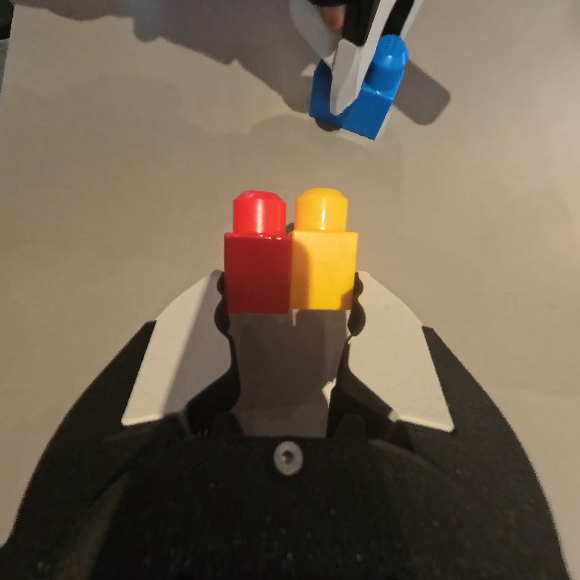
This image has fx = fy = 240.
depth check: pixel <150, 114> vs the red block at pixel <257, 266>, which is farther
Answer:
Pixel <150, 114> lies farther out.
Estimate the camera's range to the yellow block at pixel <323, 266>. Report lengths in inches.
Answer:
About 4.6 inches.
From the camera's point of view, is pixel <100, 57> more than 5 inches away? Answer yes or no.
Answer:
Yes.
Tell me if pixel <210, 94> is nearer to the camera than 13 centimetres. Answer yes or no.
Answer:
No.
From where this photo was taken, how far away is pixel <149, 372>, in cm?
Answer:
It's about 7.0 centimetres away.
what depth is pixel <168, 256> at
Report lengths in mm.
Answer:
I'd say 194 millimetres.
